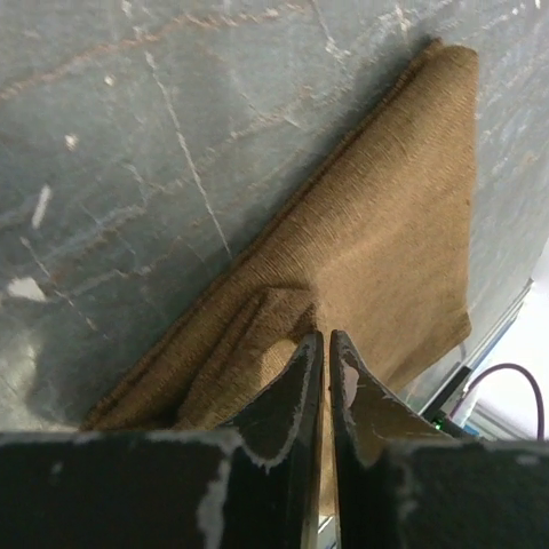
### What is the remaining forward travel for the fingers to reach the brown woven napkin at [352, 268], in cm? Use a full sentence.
The brown woven napkin at [352, 268] lies ahead of the gripper tips, along the gripper axis, by 3.3 cm.

